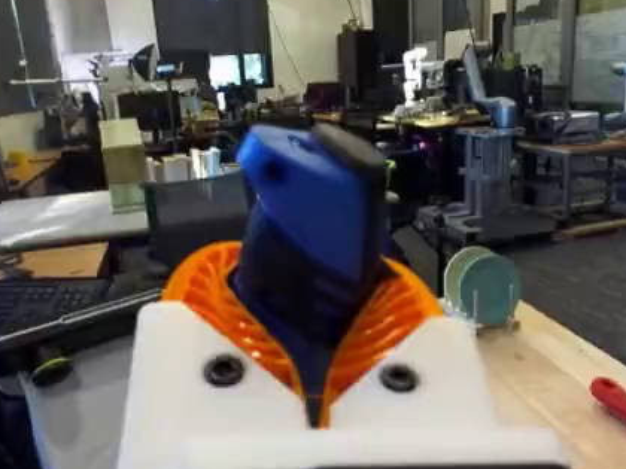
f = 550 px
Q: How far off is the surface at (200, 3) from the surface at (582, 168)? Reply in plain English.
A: My estimate is 417 centimetres.
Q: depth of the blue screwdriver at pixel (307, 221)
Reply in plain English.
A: About 16 centimetres.
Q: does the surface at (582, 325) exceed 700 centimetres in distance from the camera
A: No
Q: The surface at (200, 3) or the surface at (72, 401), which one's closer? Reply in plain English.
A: The surface at (72, 401), I think.
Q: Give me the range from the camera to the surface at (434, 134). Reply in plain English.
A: Roughly 473 centimetres from the viewpoint.
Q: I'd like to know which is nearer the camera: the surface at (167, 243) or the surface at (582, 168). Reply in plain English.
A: Closer: the surface at (167, 243)
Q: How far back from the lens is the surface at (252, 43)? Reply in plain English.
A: Its depth is about 598 centimetres.
